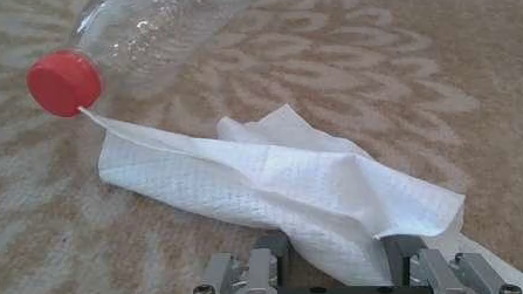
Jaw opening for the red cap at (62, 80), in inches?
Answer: 1.4 in.
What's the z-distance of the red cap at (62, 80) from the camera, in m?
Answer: 0.227 m.
